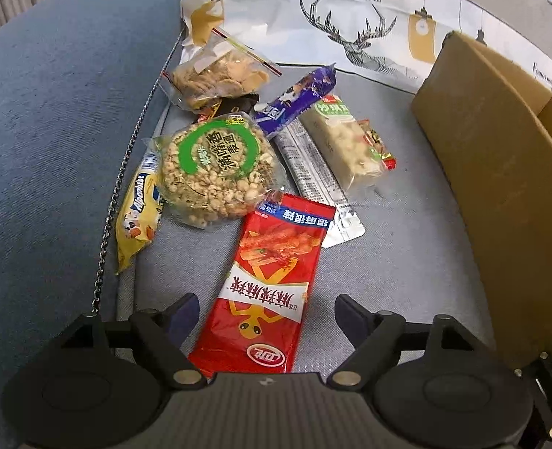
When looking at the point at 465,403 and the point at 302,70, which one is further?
the point at 302,70

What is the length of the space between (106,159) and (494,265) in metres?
0.324

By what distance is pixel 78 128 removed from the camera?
0.114m

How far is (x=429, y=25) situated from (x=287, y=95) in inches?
17.56

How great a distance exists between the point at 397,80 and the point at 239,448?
1.432ft

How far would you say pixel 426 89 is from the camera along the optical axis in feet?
0.883

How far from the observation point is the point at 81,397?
4.1 centimetres

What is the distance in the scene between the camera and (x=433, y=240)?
0.704ft

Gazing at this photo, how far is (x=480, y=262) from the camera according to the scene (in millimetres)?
204

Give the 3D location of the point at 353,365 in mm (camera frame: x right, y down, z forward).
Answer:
(21, 38, 64)

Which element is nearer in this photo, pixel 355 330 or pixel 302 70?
pixel 355 330

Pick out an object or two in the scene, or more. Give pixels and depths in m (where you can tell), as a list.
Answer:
- open cardboard box (495,164): 0.180 m
- white deer-print cushion (349,29): 0.383 m
- silver packet (313,171): 0.226 m
- grey sofa seat (404,263): 0.201 m
- round puffed-grain cake (216,168): 0.182 m
- metal chain (112,208)

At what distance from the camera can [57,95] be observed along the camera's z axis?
9.4 centimetres

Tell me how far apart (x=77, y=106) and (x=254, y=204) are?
131mm

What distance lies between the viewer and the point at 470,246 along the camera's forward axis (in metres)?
0.217

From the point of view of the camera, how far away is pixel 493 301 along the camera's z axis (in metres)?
0.183

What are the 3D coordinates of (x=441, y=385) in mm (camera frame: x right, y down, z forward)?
(41, 39, 49)

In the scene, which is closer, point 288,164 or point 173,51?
point 288,164
